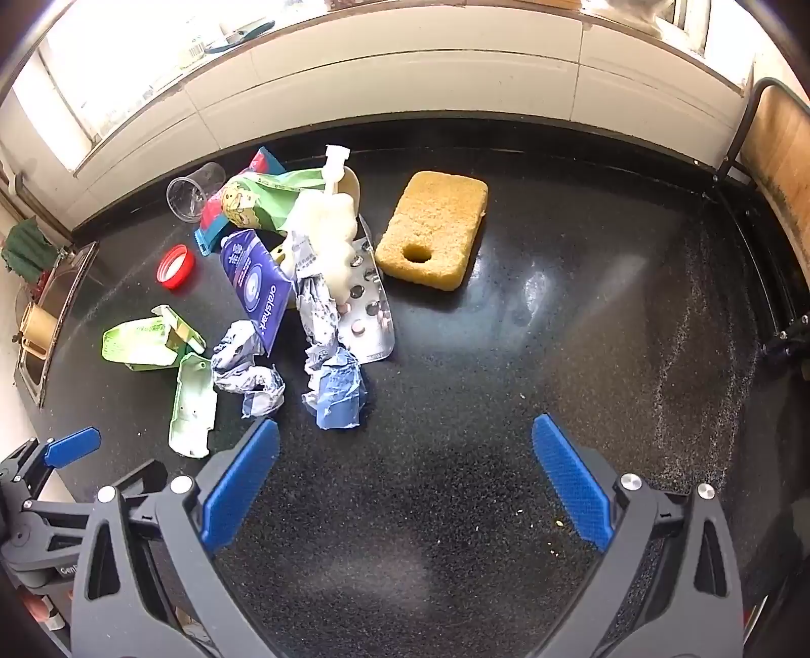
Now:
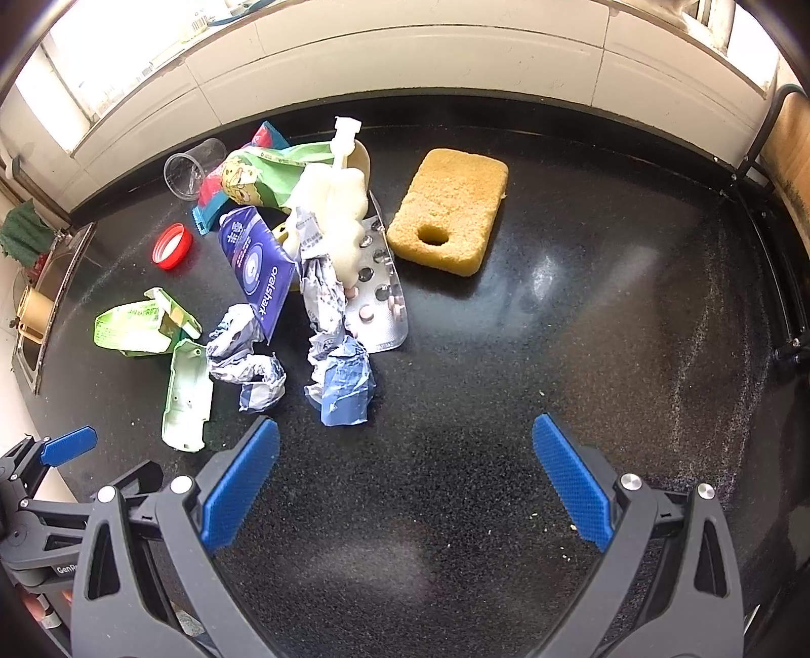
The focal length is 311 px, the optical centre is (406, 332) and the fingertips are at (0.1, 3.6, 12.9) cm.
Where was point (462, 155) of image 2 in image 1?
[445, 176]
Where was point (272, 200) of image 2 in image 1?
[269, 223]
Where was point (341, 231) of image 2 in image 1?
[333, 252]
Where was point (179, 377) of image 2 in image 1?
[185, 389]
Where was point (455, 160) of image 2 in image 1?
[438, 182]
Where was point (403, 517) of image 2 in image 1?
[395, 514]
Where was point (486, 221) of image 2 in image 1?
[466, 238]
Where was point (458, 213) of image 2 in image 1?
[440, 232]
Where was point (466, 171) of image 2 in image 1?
[448, 192]
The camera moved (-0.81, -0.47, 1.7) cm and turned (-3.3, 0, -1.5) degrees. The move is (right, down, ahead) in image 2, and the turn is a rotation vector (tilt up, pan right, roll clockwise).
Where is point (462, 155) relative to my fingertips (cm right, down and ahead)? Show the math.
Match in image 1: (445, 176)
Lens distortion: too large to triangulate
Depth: about 21.6 cm
Right of the camera: about 4.5 cm
Down from the camera: about -14.1 cm
From the fingertips = (right, down, depth) - fingertips = (4.5, -14.1, 21.6) - (0.1, 3.6, 12.9) = (4.4, -17.7, 8.7) cm
Would closing now pinch that exact spot? no
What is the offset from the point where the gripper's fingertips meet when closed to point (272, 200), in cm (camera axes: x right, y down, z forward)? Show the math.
Match in image 1: (269, 223)
Lens distortion: too large to triangulate
Depth: about 22.8 cm
Right of the camera: about -11.4 cm
Down from the camera: about -11.2 cm
From the fingertips = (right, down, depth) - fingertips = (-11.4, -11.2, 22.8) - (0.1, 3.6, 12.9) = (-11.5, -14.8, 9.9) cm
Would closing now pinch that exact spot? no
